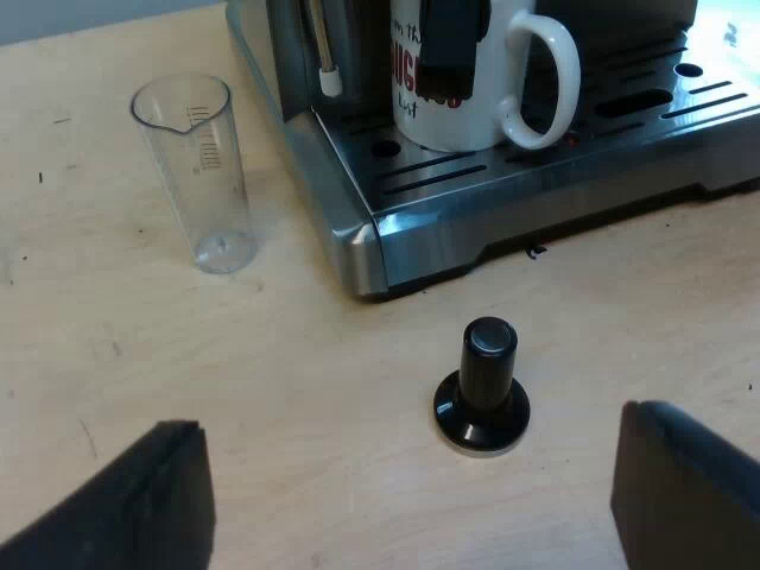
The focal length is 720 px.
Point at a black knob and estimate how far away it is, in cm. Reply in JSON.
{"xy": [481, 403], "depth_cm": 35.3}
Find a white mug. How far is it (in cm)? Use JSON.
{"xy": [476, 124], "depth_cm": 42.0}
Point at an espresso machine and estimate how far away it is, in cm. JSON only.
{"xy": [407, 214], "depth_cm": 40.4}
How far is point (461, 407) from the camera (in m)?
0.365
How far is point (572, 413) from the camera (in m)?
0.380
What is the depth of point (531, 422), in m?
0.377
